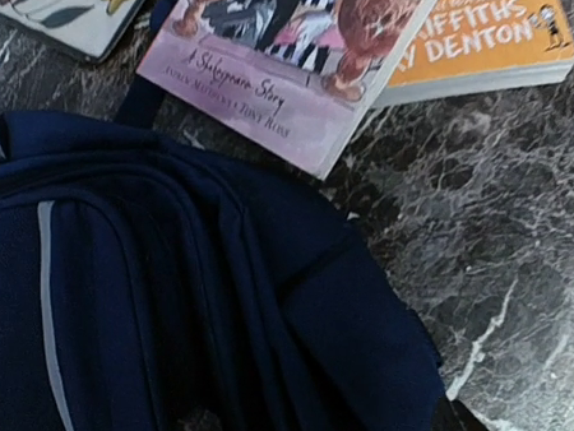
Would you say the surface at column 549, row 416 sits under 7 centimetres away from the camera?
no
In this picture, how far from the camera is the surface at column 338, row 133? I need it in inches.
6.3 inches
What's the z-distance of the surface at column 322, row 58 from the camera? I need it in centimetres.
16.9 centimetres
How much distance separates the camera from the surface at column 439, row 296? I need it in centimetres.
17.8 centimetres
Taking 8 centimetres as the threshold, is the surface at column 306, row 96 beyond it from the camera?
yes
